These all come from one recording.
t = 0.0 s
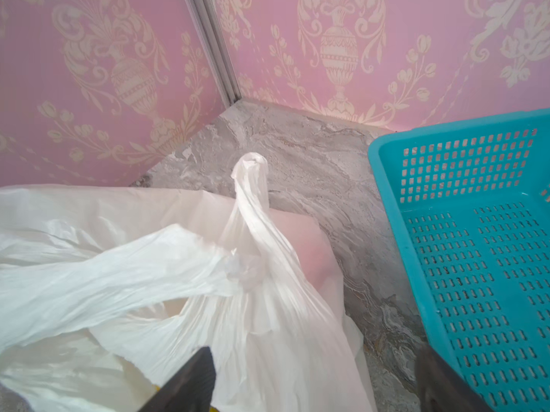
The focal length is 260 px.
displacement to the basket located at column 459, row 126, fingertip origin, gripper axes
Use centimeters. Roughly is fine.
19cm to the right, 4cm up and 28cm forward to get there.
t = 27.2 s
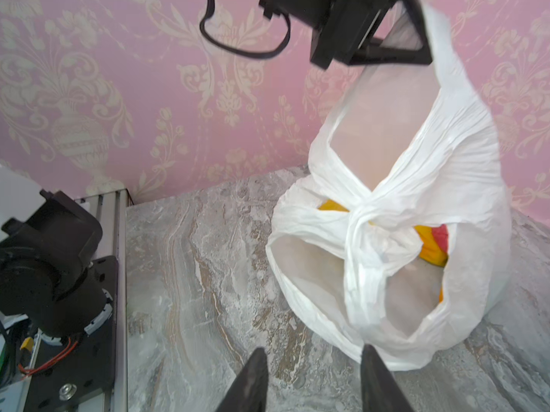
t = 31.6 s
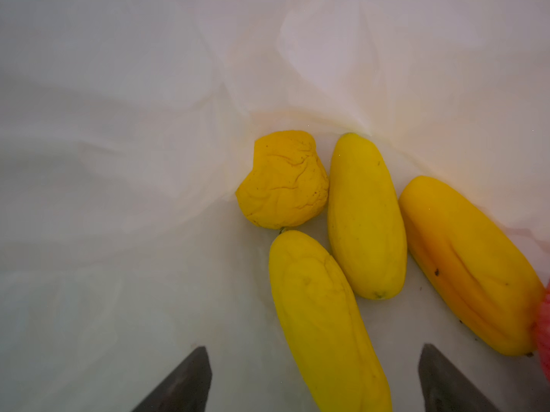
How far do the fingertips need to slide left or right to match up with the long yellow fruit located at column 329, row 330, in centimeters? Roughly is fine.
About 1cm to the right, I think.
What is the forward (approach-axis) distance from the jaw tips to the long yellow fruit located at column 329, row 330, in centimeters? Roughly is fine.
Approximately 4cm.
